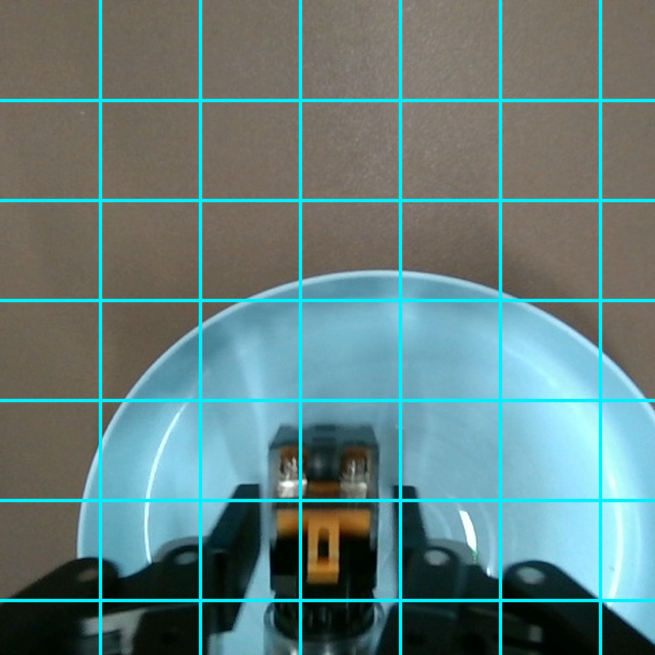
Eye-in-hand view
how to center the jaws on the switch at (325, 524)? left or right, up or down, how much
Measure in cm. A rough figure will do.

Right: 0 cm; up: 2 cm.

